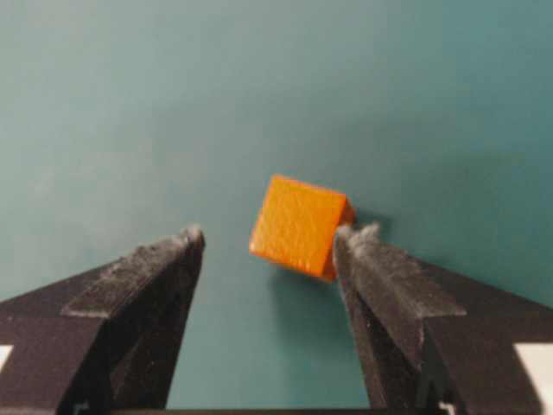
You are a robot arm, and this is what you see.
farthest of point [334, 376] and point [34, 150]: Point [34, 150].
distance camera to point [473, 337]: 8.4 cm.
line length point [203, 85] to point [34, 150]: 7.0 cm.
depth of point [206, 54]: 20.3 cm.
